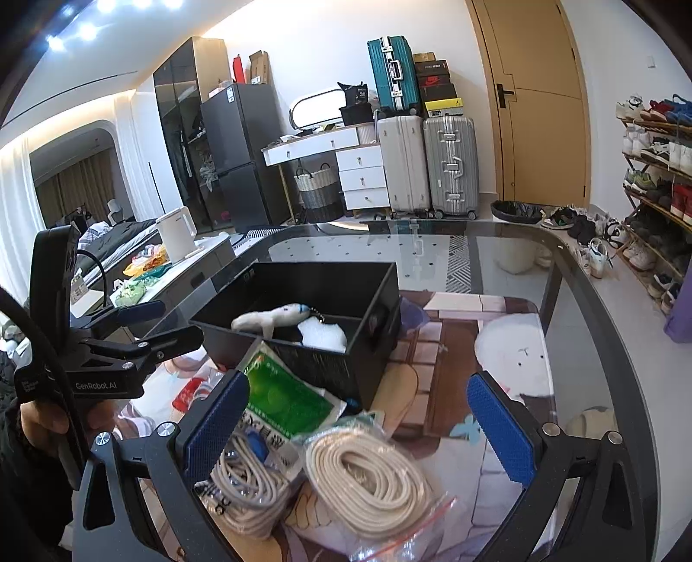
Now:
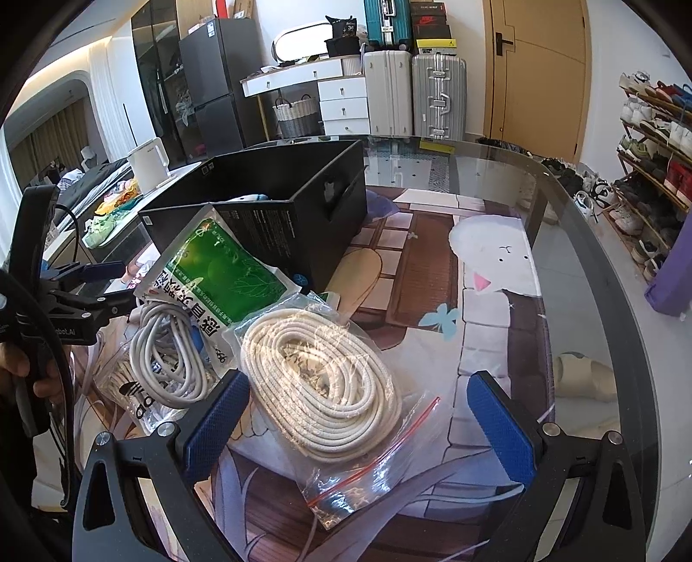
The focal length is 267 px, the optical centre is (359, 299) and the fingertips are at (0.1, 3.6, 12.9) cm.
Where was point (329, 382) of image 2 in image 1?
[375, 484]
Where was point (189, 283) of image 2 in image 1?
[254, 410]
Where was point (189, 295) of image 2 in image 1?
[256, 419]
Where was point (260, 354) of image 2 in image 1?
[323, 463]
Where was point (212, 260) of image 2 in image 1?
[270, 388]
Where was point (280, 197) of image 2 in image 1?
[325, 315]
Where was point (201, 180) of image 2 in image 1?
[242, 284]
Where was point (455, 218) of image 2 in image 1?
[479, 323]
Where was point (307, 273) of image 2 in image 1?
[356, 397]
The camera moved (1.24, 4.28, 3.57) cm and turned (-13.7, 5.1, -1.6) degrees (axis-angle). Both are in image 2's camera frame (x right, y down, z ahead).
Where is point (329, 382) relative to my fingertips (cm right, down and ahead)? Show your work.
In image 1: (375, 484)
Lens distortion: too large to triangulate
Depth ~ 11.1 cm
Right of the camera ~ -1.3 cm
Down from the camera ~ 3.6 cm
Offset = (right, down, depth) - fingertips = (-1.3, 3.6, 11.1) - (0.1, 3.6, 12.9) = (-1.4, 0.0, -1.8) cm
Between the fingers? yes
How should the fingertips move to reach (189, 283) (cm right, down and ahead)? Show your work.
In image 1: (254, 410)
Lens distortion: too large to triangulate
Depth ~ 12.4 cm
Right of the camera ~ -9.3 cm
Down from the camera ~ -0.9 cm
Offset = (right, down, depth) - fingertips = (-9.3, -0.9, 12.4) - (0.1, 3.6, 12.9) = (-9.4, -4.5, -0.5) cm
Between the fingers? no
